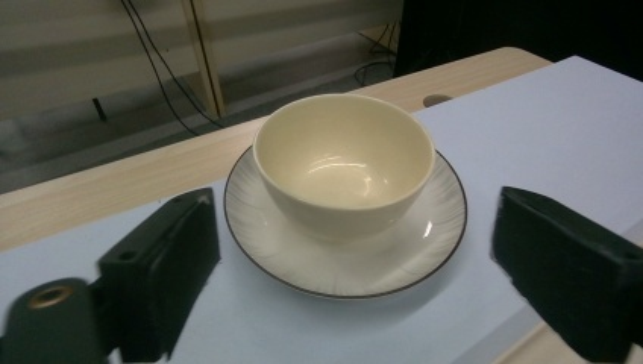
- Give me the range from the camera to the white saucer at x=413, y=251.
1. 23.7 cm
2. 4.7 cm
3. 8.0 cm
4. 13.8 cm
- 1.
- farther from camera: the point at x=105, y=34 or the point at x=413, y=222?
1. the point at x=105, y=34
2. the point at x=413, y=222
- 1.
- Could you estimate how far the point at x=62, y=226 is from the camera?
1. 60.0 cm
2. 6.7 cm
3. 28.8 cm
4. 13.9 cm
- 3.
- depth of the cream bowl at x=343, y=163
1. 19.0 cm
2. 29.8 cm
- 2.
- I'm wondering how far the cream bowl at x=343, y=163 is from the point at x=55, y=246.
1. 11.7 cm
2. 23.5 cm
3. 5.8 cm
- 2.
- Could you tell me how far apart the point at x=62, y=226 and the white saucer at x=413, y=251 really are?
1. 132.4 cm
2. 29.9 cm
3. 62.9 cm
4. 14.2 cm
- 2.
